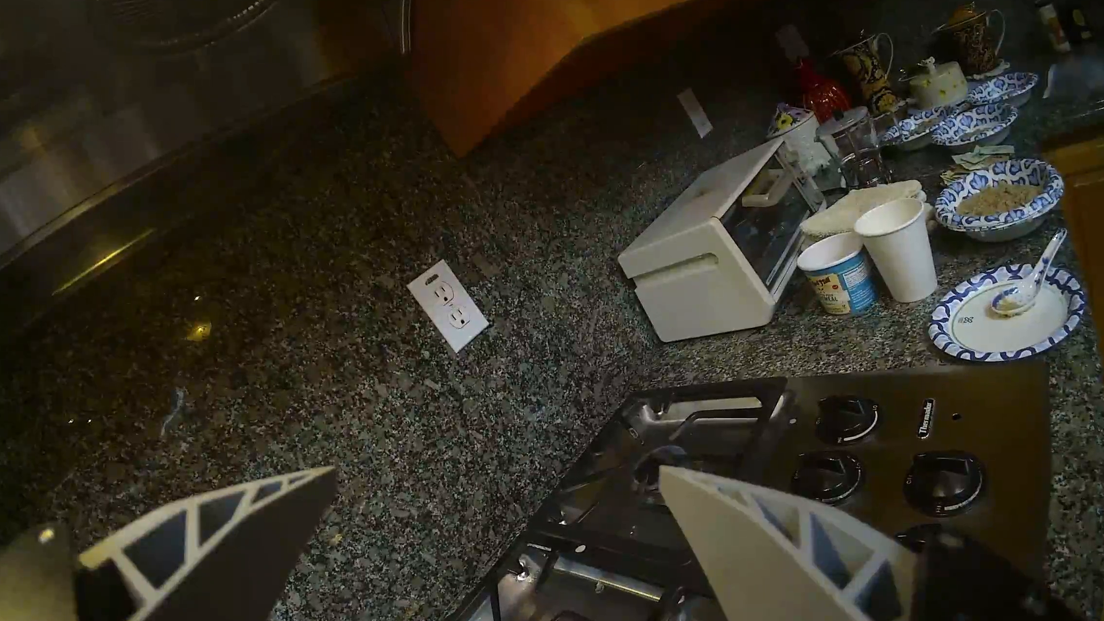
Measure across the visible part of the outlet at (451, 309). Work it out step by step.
Actual size: about 11.1 cm
Endpoints: (424, 272), (472, 337)
Size in the image = sqrt((472 - 424)^2 + (337 - 272)^2) = 81 px
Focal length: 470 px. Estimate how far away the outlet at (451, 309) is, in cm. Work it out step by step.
Depth = focal length * actual size / size in the image = 470 * 11.1 / 81 = 64.4 cm
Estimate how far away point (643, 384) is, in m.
0.787
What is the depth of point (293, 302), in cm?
54.2
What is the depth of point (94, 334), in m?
0.431
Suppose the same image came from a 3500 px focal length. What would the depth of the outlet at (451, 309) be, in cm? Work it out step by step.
Depth = focal length * actual size / size in the image = 3500 * 11.1 / 81 = 479.6 cm
